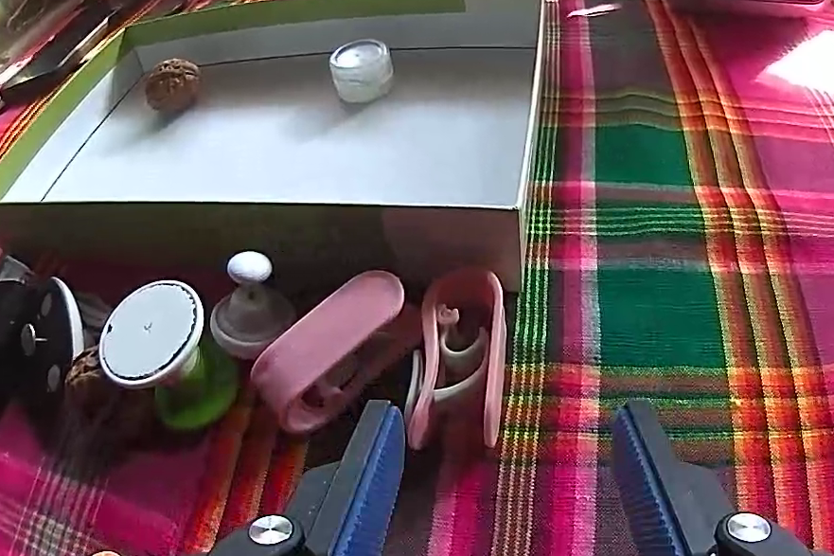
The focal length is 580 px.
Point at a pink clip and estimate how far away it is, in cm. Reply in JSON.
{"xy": [325, 360], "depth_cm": 13.7}
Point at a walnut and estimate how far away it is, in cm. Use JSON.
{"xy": [172, 86], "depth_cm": 23.9}
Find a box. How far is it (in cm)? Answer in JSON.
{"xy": [414, 185], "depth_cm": 20.7}
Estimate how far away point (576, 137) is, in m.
0.222
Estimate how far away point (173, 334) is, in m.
0.131
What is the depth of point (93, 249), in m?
0.183
